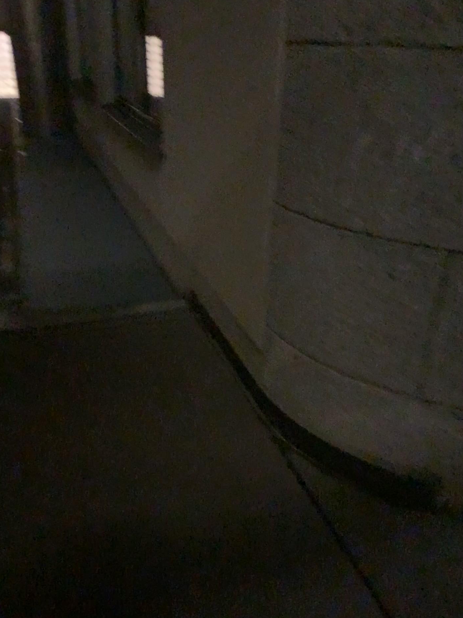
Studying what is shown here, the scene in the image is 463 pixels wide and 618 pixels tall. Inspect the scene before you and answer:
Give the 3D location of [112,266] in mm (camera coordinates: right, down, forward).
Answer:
(-835, -295, 3692)

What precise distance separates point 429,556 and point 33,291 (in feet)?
8.65

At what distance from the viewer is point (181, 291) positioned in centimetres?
330

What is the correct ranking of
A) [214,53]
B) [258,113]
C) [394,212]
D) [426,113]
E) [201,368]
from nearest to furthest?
[426,113] < [394,212] < [258,113] < [214,53] < [201,368]

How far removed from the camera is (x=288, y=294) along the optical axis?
1931 mm

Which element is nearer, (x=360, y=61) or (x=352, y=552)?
(x=360, y=61)

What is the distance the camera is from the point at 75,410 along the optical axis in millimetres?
2310

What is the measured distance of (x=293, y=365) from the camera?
2.01m

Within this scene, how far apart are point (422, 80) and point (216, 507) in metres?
1.48

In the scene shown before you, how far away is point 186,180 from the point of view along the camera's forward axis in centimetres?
288

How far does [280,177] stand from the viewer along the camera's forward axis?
1.82m

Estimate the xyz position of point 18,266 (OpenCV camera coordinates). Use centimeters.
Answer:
(-147, -29, 364)

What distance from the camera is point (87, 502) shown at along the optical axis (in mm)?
1870

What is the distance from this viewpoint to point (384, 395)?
69.9 inches

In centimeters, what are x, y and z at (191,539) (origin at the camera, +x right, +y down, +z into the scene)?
(-13, 75, 174)

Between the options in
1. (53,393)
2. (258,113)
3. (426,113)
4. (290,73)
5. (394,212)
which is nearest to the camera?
(426,113)

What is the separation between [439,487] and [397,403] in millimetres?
349

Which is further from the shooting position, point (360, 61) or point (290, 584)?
point (290, 584)

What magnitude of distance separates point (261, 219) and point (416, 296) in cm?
68

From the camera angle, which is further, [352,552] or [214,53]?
[214,53]

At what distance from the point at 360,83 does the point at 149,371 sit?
5.41ft

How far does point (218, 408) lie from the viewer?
235cm

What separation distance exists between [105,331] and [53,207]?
2467mm
